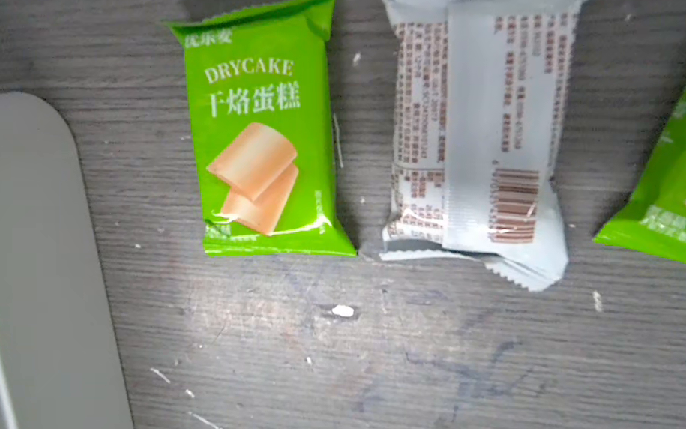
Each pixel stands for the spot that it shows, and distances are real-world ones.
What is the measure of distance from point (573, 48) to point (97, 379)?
193mm

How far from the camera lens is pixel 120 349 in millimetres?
205

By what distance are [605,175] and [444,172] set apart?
4.9 cm

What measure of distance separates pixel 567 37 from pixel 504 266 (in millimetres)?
63

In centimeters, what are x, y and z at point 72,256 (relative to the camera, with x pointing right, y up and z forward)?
(-9.6, -1.3, 17.7)

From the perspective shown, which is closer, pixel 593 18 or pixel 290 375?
pixel 593 18

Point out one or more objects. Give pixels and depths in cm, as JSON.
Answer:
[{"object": "grey table", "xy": [563, 427], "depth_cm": 17.6}, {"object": "white packet", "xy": [472, 124], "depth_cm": 14.0}, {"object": "green packet", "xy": [268, 130], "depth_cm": 15.1}]

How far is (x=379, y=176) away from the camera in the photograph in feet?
0.538

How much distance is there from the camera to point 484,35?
0.432 ft

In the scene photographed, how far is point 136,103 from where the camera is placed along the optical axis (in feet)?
0.570

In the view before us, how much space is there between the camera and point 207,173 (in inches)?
6.23

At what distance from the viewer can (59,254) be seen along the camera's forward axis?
0.561 ft

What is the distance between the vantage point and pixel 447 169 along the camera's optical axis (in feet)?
0.474

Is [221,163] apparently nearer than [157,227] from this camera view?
Yes

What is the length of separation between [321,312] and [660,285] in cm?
10.8

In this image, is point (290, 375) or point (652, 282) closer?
point (652, 282)

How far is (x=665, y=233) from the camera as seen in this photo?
140mm

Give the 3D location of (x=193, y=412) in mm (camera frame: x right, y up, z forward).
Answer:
(-60, -73, 207)
